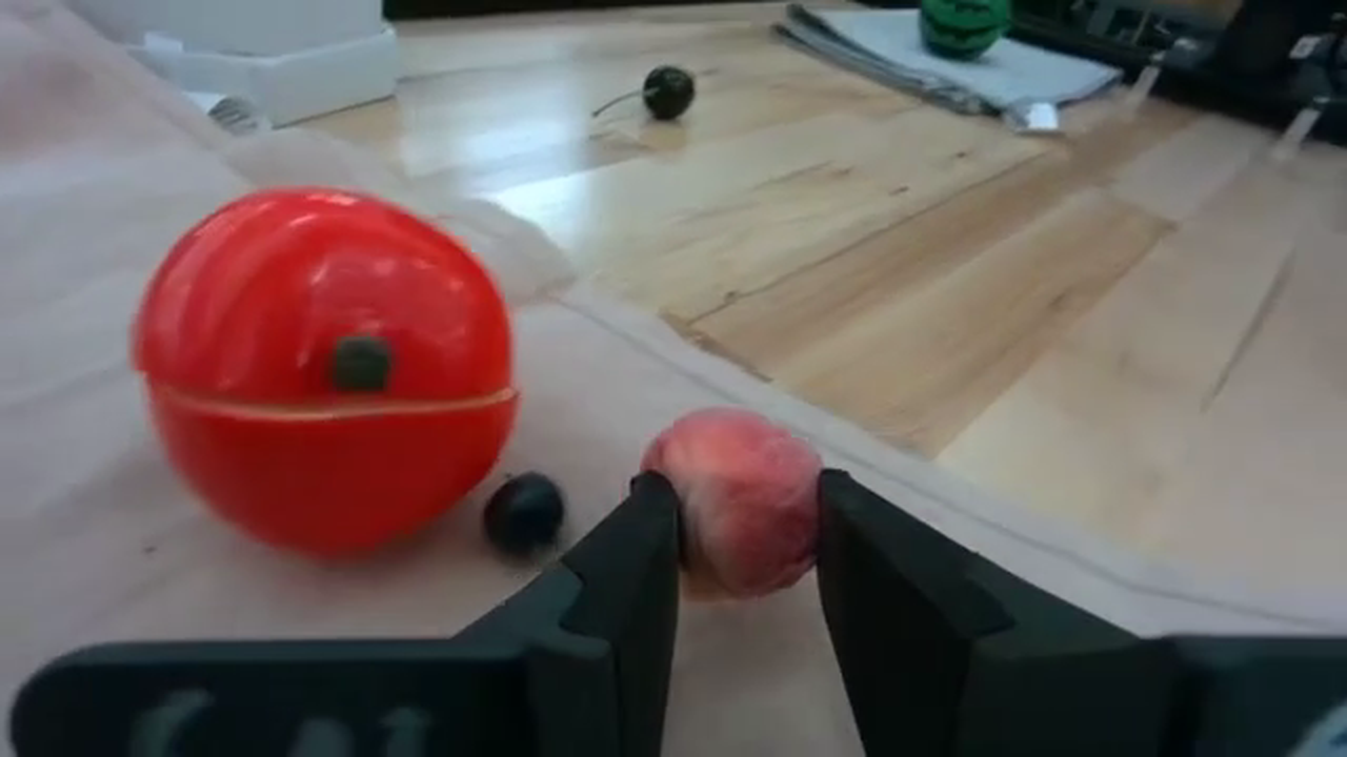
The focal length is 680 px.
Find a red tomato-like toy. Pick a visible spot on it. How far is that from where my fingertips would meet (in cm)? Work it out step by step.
Where the fingertips would meet: pixel (743, 504), depth: about 11.0 cm
Red tomato-like toy: pixel (320, 348), depth: about 9.4 cm
Ahead = object depth - fingertip depth = 9.4 - 11.0 = -1.6 cm
Right of the fingertips: about -6.0 cm
Down from the fingertips: about -2.4 cm
Total distance = sqrt(ahead^2 + right^2 + down^2) = sqrt((-1.6)^2 + (-6.0)^2 + (-2.4)^2) = 6.7 cm
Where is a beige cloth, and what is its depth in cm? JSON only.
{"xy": [123, 566], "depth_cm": 10.9}
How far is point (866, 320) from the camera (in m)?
0.21
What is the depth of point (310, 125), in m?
0.27
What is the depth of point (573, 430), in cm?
15.0
